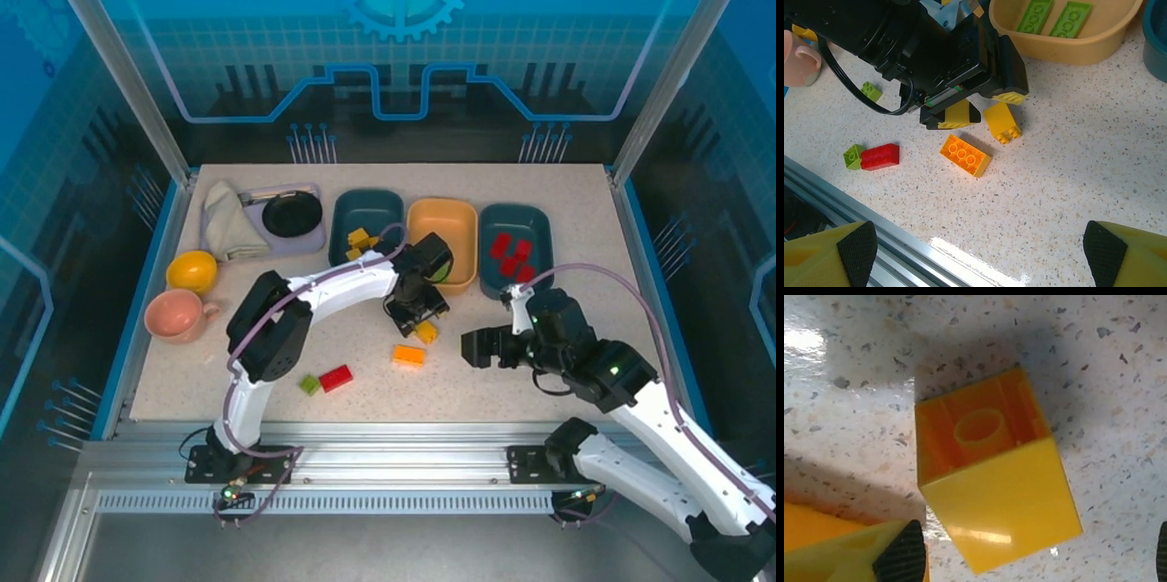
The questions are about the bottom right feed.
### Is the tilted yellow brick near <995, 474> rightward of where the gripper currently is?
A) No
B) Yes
A) No

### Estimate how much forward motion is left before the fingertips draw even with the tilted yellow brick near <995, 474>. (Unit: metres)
0.009 metres.

